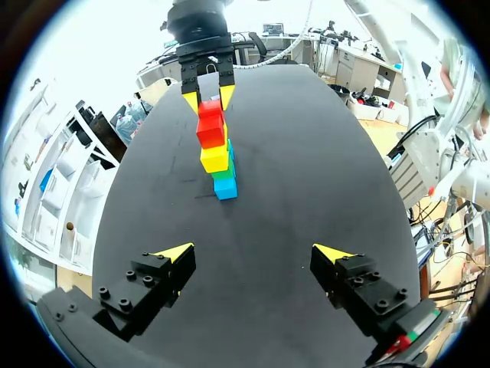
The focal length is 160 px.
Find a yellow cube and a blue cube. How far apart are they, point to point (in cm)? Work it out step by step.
Yellow cube: pixel (215, 157), depth ≈ 19.6 cm
Blue cube: pixel (225, 187), depth ≈ 24.0 cm
Difference in the image plane ≈ 3.8 cm
Depth difference = 24.0 − 19.6 = 4.4 cm
Distance = √(difference in the image plane² + depth difference²) = √(3.8² + 4.4²) = 5.8 cm
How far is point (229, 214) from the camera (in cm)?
24.9
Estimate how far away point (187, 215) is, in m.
0.254
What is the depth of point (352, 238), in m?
0.204
